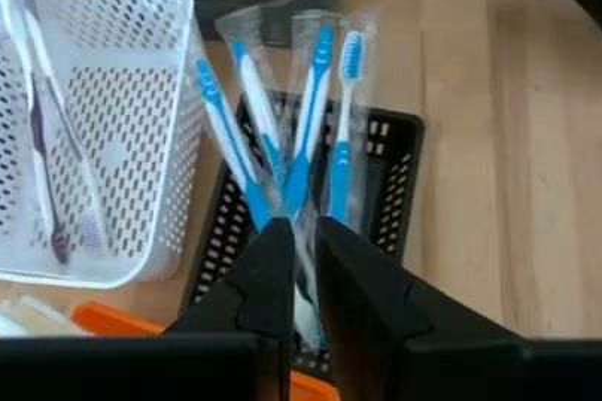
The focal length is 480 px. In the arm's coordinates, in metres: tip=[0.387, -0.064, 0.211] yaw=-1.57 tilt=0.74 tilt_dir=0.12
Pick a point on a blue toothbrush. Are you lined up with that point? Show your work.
Blue toothbrush: at (316, 82)
Where the gripper would land if lowered straight down: (306, 304)
Error right in the picture ≈ 0.012 m
Error up in the picture ≈ 0.121 m
Picture right, in the arm's axes = (cos(yaw), sin(yaw)) = (cos(-1.57), sin(-1.57)) = (0.001, -1.000)
Picture up, in the arm's axes = (-sin(yaw), cos(yaw)) = (1.000, 0.001)
Move = error right · picture right + error up · picture up = 0.012 · (0.001, -1.000) + 0.121 · (1.000, 0.001) = (0.121, -0.012) m
Goal = tip + move = (0.387, -0.064) + (0.121, -0.012) = (0.508, -0.076) m
Length of the move = √(0.121² + (-0.012)²) = 0.122 m
Lined up (within 0.02 m)? 0.122 ≥ 0.02, so no
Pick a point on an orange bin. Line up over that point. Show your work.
Orange bin: at (108, 322)
Where the gripper would land if lowered straight down: (306, 304)
Error right in the picture ≈ -0.110 m
Error up in the picture ≈ -0.012 m
Picture right, in the arm's axes = (cos(yaw), sin(yaw)) = (cos(-1.57), sin(-1.57)) = (0.001, -1.000)
Picture up, in the arm's axes = (-sin(yaw), cos(yaw)) = (1.000, 0.001)
Move = error right · picture right + error up · picture up = -0.110 · (0.001, -1.000) + (-0.012) · (1.000, 0.001) = (-0.012, 0.110) m
Goal = tip + move = (0.387, -0.064) + (-0.012, 0.110) = (0.375, 0.046) m
Length of the move = √((-0.012)² + 0.110²) = 0.111 m
Lined up already (within 0.02 m)? 0.111 ≥ 0.02, so no
